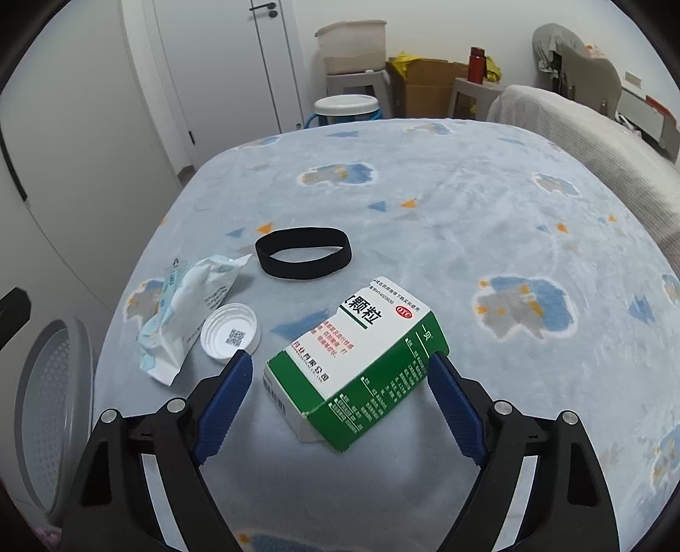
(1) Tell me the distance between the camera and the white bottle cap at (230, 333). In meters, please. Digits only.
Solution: 0.159
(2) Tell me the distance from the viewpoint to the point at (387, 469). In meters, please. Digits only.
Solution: 0.102
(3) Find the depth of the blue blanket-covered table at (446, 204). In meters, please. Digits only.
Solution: 0.222
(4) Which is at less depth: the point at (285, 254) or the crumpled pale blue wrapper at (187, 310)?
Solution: crumpled pale blue wrapper at (187, 310)
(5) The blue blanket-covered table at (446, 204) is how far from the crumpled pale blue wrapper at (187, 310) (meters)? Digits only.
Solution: 0.229
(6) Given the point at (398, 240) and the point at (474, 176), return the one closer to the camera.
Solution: point at (398, 240)
